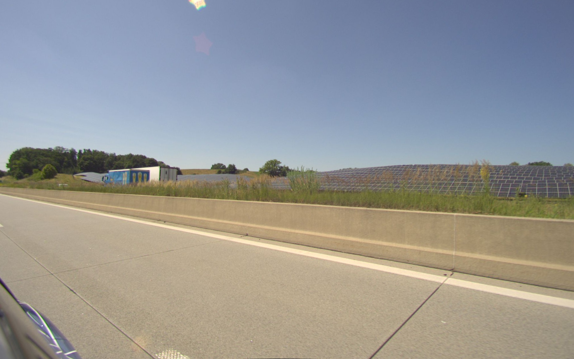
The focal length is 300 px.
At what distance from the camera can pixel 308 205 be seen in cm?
692

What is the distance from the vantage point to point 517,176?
5870 centimetres

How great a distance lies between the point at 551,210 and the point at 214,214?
7.84m

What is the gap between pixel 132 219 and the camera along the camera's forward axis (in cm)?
1204

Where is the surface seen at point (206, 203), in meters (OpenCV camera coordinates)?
(-2.43, 0.77, 9.55)

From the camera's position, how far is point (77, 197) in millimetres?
18730

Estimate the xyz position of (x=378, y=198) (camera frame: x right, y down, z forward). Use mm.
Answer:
(1980, 398, 6173)

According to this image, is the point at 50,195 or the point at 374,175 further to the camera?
the point at 50,195

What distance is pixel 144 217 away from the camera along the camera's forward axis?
40.0 ft

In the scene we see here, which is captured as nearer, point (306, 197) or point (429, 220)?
point (429, 220)

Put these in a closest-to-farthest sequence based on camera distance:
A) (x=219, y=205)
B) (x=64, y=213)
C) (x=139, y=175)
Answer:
1. (x=219, y=205)
2. (x=64, y=213)
3. (x=139, y=175)

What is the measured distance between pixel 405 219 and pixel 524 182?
55477 millimetres

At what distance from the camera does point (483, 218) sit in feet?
15.3

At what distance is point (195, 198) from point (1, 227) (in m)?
6.66

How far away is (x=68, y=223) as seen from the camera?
11.1 m

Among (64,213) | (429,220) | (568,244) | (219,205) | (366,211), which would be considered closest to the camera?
(568,244)

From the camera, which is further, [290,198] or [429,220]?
[290,198]

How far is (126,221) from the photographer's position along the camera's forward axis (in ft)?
37.6

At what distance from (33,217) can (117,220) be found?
4807 millimetres

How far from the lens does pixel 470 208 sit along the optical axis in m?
5.06

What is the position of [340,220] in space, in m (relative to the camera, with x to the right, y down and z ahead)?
(1.23, 0.86, 6.33)

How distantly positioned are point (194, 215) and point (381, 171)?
20.7ft

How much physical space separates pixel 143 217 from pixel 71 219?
2900mm
